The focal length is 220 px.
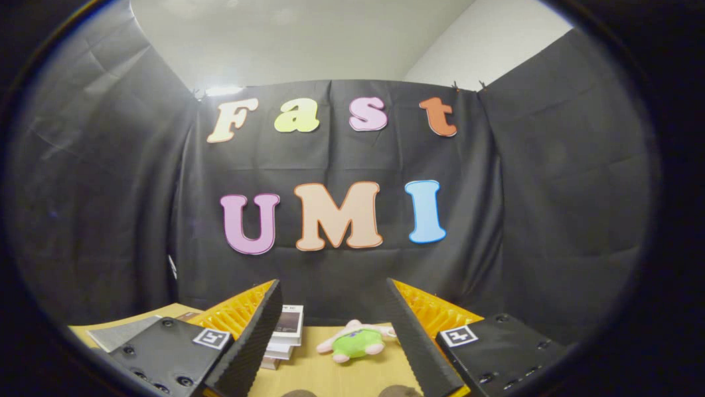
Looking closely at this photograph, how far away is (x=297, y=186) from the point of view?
3.106ft

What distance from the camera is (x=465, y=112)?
1064 millimetres

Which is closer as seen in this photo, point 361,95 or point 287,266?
point 287,266

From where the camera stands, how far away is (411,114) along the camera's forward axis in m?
1.07

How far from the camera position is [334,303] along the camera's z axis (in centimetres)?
83.3

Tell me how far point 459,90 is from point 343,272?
4.521 ft

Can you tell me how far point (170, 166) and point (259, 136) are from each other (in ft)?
1.78

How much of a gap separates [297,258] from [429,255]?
1.914 ft

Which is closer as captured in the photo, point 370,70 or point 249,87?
point 249,87

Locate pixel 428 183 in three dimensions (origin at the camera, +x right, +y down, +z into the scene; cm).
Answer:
(35.8, -8.2, 98.0)

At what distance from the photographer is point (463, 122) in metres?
1.06

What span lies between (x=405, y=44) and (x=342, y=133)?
1.55 meters

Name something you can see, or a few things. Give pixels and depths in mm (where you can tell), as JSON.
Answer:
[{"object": "plush toy", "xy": [356, 342], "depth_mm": 442}, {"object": "flat grey sheet", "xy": [121, 333]}, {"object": "light wood-grain bench", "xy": [333, 383]}]

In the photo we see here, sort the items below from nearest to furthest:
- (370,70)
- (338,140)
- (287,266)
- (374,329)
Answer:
(374,329) → (287,266) → (338,140) → (370,70)

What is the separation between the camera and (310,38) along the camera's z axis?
53.83 inches

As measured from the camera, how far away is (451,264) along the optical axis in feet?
2.85

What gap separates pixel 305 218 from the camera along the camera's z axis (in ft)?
3.00

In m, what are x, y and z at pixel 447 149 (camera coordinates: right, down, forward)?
(0.497, -0.286, 1.030)
